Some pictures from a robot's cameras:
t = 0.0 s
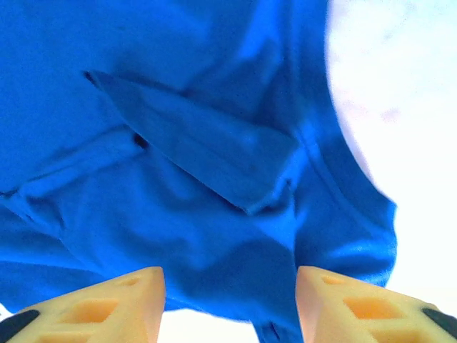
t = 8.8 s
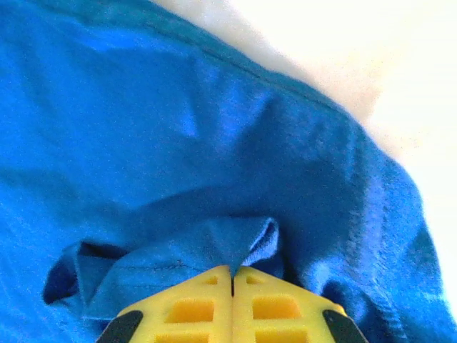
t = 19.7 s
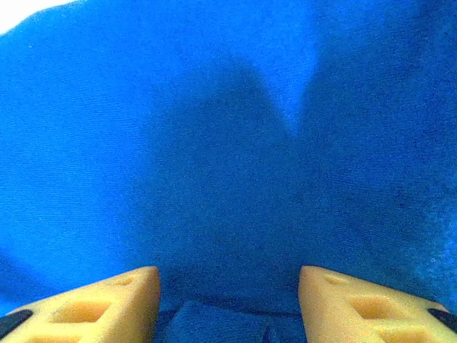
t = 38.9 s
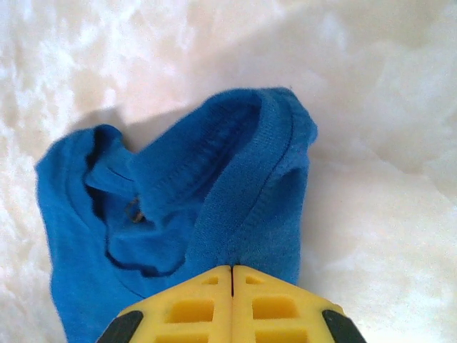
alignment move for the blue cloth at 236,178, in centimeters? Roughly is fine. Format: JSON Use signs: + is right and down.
{"right_cm": 0, "down_cm": -3}

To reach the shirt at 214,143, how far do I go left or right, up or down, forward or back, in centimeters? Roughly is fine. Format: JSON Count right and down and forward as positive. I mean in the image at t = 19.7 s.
{"right_cm": -1, "down_cm": -4, "forward_cm": 2}

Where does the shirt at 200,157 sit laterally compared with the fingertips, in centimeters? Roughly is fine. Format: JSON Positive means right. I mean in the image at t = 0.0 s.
{"right_cm": -2}

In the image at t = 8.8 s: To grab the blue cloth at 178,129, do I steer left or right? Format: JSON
{"value": "left"}

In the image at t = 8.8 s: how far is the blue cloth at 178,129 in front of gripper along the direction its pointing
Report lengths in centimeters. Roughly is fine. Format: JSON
{"value_cm": 3}

